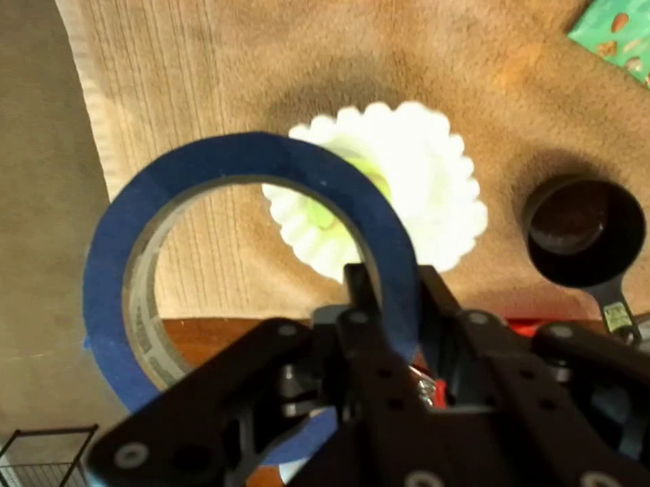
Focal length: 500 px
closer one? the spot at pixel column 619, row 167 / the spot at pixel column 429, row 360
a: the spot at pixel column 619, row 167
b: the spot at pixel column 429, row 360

b

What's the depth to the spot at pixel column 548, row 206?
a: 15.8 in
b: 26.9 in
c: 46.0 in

a

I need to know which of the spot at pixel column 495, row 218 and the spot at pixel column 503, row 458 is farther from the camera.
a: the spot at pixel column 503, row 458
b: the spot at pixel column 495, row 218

b

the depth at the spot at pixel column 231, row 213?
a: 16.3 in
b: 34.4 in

a

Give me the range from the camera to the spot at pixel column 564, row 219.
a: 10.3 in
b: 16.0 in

b

